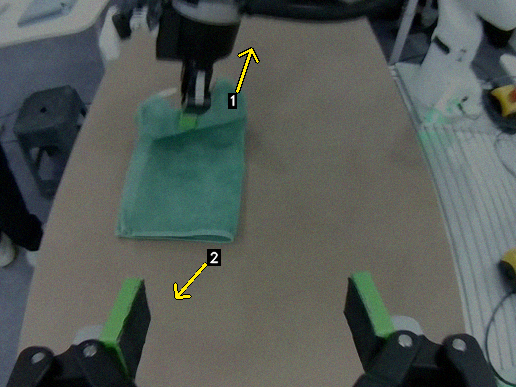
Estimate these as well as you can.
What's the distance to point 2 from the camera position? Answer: I'd say 428 mm.
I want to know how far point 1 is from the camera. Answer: 723 mm from the camera.
